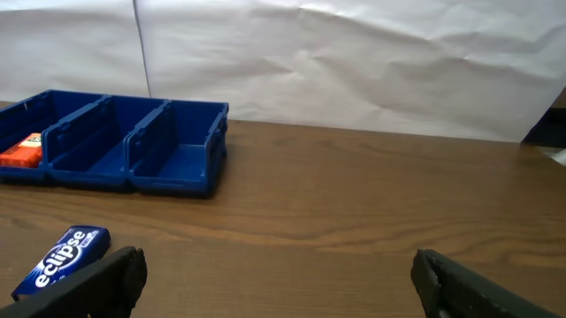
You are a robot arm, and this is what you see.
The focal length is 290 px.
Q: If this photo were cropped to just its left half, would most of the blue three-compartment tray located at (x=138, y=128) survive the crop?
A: yes
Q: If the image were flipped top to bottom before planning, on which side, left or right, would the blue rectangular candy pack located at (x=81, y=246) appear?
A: left
